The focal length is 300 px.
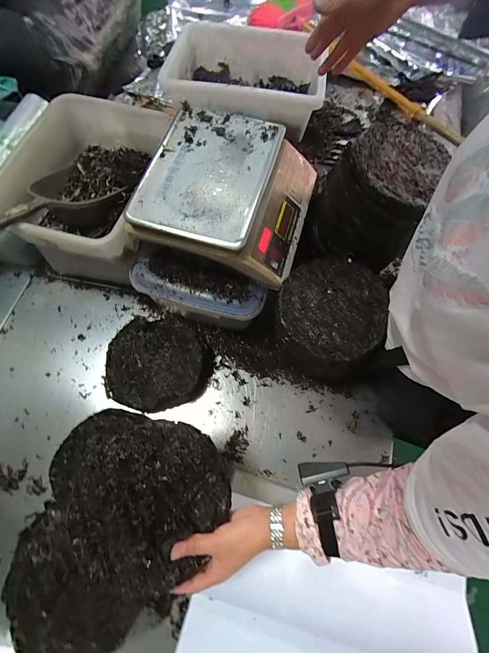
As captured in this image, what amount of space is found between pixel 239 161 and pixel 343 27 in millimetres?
255

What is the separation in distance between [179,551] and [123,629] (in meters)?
0.250

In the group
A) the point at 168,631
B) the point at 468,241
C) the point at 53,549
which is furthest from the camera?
the point at 168,631

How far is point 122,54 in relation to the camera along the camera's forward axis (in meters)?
1.116

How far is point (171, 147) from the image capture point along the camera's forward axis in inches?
23.44

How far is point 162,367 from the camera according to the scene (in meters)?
0.656

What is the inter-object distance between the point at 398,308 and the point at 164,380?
1.568 ft

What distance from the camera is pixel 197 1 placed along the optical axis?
1148 mm

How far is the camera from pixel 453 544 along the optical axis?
0.845 feet

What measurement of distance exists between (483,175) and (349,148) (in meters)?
0.355

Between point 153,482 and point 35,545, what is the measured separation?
320 mm

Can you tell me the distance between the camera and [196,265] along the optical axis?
62.8cm

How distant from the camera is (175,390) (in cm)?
64.7

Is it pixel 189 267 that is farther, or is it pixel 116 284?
pixel 116 284

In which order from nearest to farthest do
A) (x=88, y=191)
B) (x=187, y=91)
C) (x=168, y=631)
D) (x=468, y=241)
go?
(x=468, y=241) < (x=168, y=631) < (x=187, y=91) < (x=88, y=191)

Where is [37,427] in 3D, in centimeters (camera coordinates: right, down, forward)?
(-48.0, 23.3, 68.5)

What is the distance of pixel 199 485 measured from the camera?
1.351ft

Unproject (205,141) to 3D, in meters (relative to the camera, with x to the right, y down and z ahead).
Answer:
(-0.080, -0.383, 0.612)

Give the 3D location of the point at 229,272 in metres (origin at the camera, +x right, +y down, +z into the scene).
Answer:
(-0.031, -0.116, 0.630)

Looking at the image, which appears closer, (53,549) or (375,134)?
(53,549)

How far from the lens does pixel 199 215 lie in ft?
1.783

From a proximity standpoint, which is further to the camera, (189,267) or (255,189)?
(189,267)

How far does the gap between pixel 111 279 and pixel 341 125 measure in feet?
2.429
